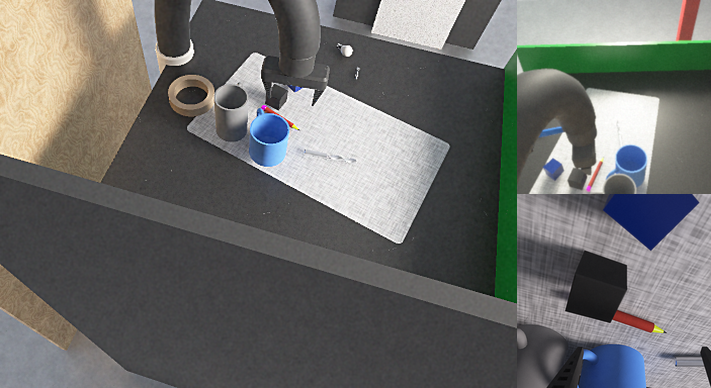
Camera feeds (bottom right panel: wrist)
To center on the drill bit @ column 699, row 363, the arm must translate right.
Along the camera's viewing axis, the cube @ column 597, row 287 is 4.9 inches out.
Along where the gripper points, the separation between its tips and the drill bit @ column 699, row 363 is 1.9 inches.
Laterally, the pen @ column 636, row 322 lies away from the gripper tips by 0.1 inches to the left.
Taken left-right from the claw, the mug @ column 530, row 356 is located 4.0 inches to the left.
